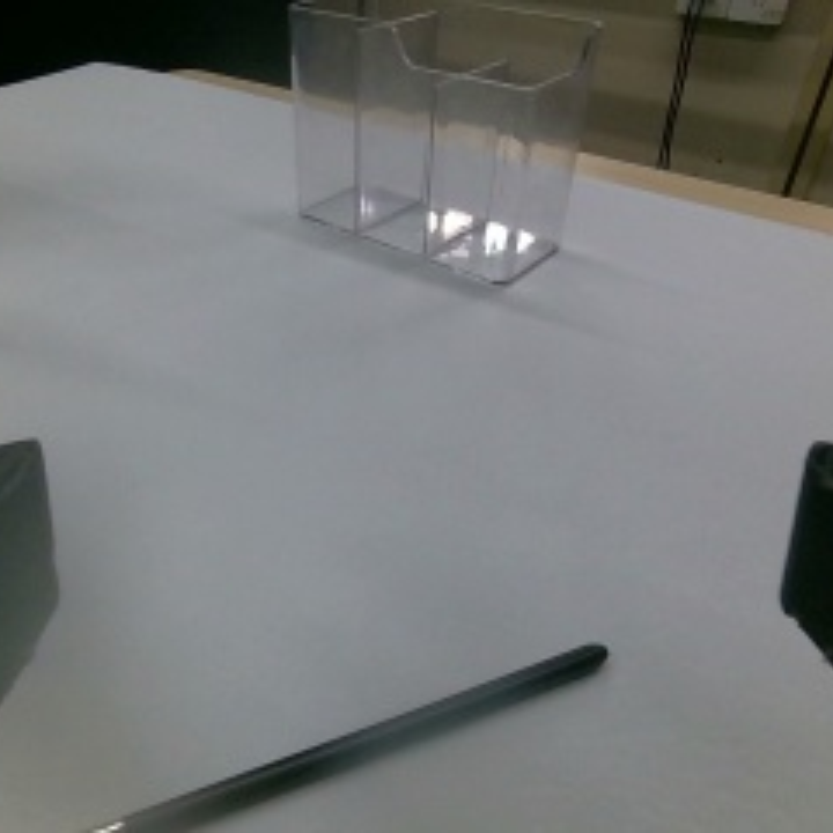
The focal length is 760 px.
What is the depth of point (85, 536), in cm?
21.8
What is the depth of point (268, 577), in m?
0.20
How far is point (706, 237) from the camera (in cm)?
37.8
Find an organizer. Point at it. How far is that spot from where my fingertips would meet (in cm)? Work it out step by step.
Where the fingertips would meet: at (408, 458), depth ≈ 11.2 cm
Organizer: at (439, 85), depth ≈ 30.4 cm
Ahead = object depth - fingertip depth = 30.4 - 11.2 = 19.2 cm
Right of the fingertips ≈ 2.7 cm
Down from the fingertips ≈ -13.9 cm
Total distance = √(ahead² + right² + down²) = √(19.2² + 2.7² + (-13.9)²) = 23.9 cm
